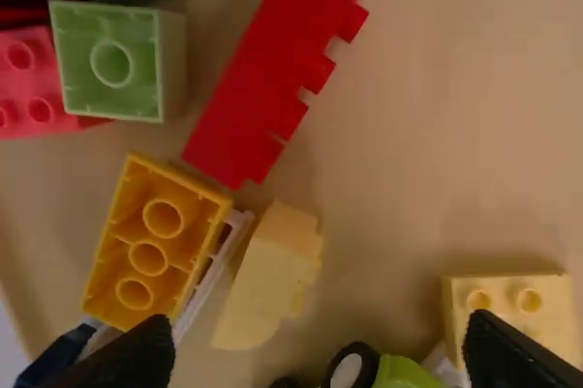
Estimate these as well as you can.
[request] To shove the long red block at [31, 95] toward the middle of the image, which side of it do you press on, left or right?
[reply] Left.
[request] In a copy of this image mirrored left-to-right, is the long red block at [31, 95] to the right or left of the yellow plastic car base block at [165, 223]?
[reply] Right.
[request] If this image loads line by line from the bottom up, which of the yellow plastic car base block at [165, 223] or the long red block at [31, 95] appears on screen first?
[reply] The yellow plastic car base block.
